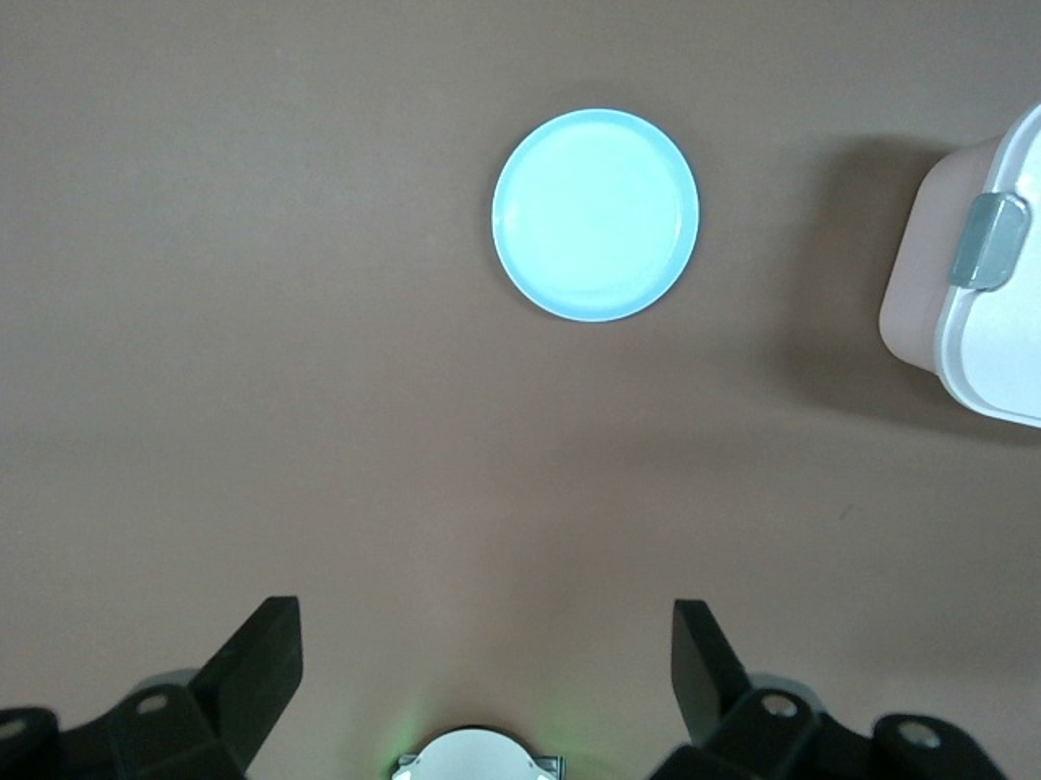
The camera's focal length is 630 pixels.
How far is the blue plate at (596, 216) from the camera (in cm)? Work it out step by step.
Physical span ≈ 18.6 cm
Opposite edges: (595, 109), (595, 320)
Span in pixels = 320 − 109 = 211 px
Distance from the camera = focal length × physical span / span in pixels = 630 × 18.6 / 211 = 55.5 cm
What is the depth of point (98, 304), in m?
0.606
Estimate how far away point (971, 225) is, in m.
0.440
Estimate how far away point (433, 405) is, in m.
0.625
